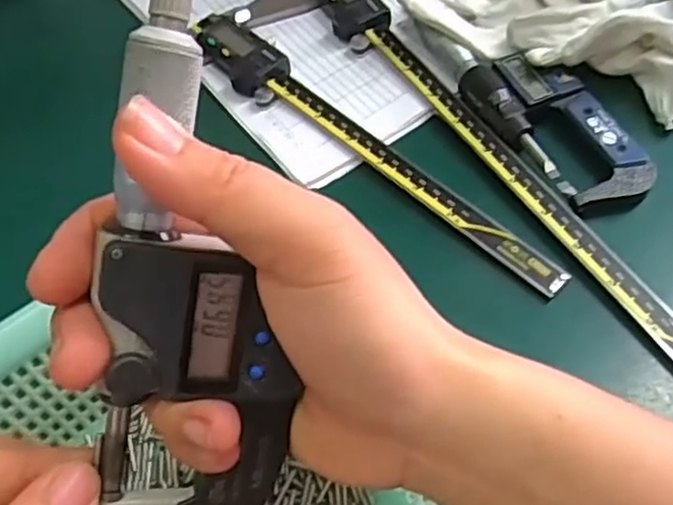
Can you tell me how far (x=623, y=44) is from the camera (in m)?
0.394

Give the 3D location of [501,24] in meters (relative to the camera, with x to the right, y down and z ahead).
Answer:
(0.095, -0.131, 0.416)

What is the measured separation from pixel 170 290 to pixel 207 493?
0.217 ft

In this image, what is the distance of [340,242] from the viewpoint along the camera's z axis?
16.8 cm

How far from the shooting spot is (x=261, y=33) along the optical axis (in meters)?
0.459

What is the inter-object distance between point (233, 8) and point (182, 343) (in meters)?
0.335

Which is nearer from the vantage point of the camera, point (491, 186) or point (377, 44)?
point (491, 186)

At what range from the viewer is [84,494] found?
195 mm

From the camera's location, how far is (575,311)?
335mm

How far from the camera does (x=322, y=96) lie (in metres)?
0.427

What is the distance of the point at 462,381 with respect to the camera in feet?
0.586

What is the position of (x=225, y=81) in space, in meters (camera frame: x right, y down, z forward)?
(-0.066, -0.102, 0.440)

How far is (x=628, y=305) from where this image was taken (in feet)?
1.078

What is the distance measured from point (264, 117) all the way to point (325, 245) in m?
0.269

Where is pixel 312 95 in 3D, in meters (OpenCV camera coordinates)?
(-0.014, -0.090, 0.421)

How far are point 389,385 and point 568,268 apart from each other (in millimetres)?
198

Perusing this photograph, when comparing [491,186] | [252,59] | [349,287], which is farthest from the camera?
[252,59]

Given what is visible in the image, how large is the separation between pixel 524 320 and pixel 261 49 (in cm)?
22.4

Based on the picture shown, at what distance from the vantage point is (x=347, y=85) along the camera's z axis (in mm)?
430

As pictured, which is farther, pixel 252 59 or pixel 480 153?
pixel 252 59

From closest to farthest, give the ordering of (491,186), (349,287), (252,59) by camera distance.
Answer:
(349,287)
(491,186)
(252,59)

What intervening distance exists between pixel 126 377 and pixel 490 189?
247 millimetres

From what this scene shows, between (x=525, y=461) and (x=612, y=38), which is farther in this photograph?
(x=612, y=38)
